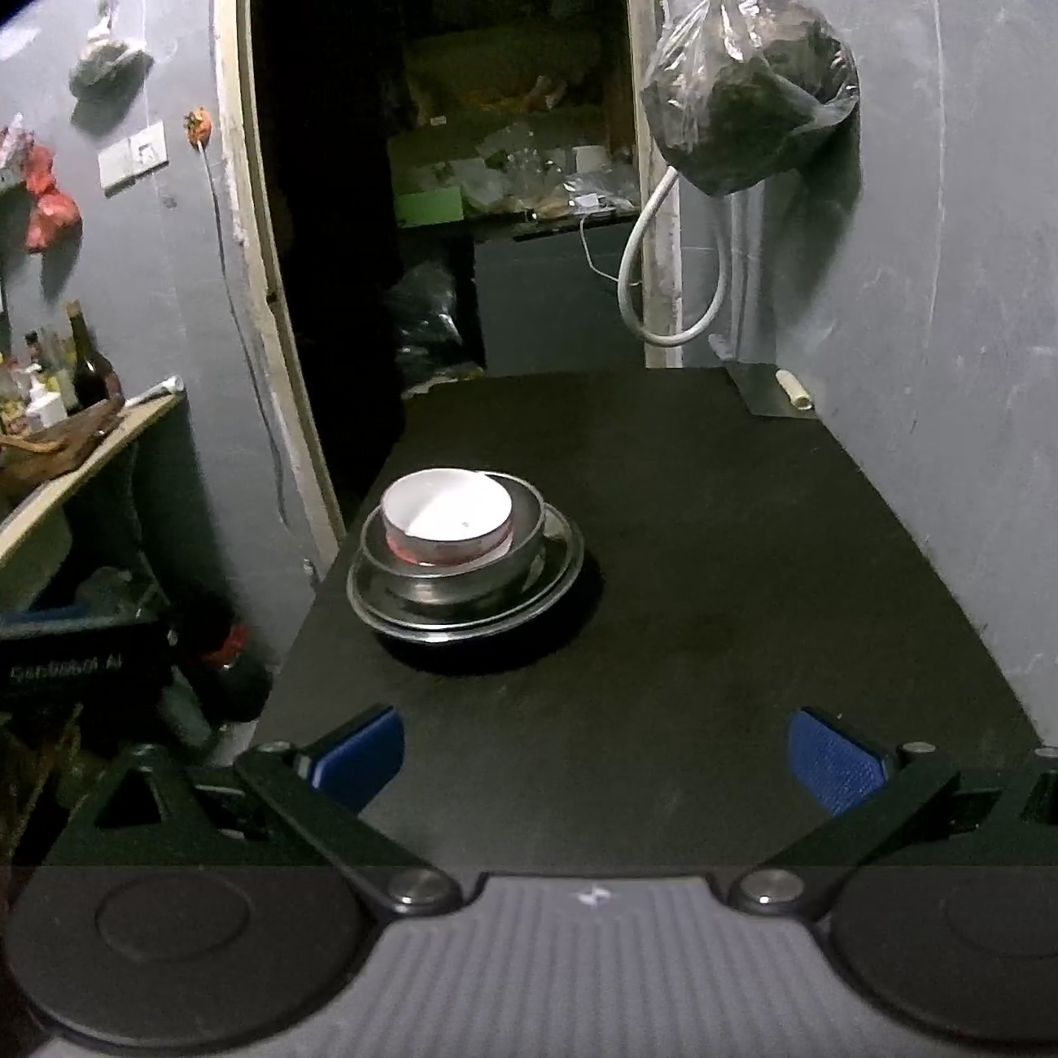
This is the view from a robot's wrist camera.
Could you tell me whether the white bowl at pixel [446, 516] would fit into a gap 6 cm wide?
No.

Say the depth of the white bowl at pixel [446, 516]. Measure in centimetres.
37.7 cm.

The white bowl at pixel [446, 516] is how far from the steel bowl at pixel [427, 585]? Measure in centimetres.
4.7 cm.

